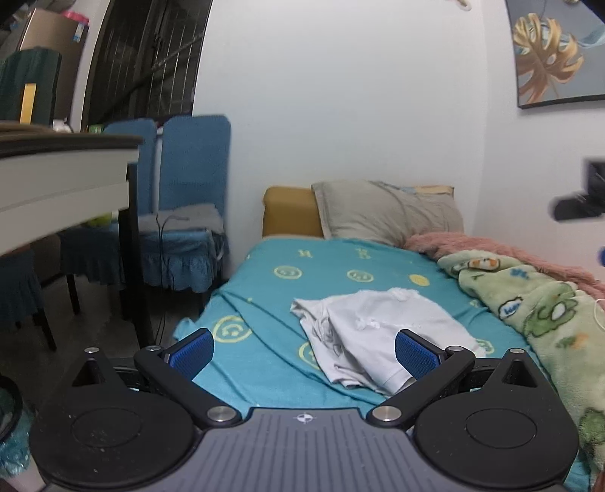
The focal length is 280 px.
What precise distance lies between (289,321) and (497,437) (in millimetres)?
485

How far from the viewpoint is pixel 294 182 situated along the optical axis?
1.284m

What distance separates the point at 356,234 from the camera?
3.497 feet

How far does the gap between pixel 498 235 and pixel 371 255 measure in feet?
2.378

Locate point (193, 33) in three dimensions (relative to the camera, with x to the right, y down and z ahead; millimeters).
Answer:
(-630, -1284, 1095)

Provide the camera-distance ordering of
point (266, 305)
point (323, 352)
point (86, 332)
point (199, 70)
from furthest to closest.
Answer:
point (199, 70)
point (86, 332)
point (266, 305)
point (323, 352)

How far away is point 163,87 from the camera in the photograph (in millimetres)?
1210

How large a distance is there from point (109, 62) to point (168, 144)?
0.905m

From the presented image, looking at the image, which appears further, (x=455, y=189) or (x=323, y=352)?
(x=455, y=189)

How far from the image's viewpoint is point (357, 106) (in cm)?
116.4

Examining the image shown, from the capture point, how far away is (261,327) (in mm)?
491

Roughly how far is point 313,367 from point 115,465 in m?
0.389

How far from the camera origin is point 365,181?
118.5cm

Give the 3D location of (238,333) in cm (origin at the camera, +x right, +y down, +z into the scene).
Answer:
(-11.9, 12.5, 47.6)

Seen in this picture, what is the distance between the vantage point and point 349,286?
2.319 ft

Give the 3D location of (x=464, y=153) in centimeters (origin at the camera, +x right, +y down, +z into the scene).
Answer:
(82.0, -56.5, 121.5)

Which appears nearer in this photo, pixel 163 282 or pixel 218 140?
pixel 163 282

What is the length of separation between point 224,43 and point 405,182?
115.7cm

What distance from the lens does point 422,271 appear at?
0.877 meters

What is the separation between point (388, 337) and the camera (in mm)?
397

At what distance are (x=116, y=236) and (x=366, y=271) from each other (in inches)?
35.88

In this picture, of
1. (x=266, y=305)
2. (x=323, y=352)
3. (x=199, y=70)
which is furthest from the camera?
(x=199, y=70)

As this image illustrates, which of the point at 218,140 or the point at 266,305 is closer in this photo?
the point at 266,305
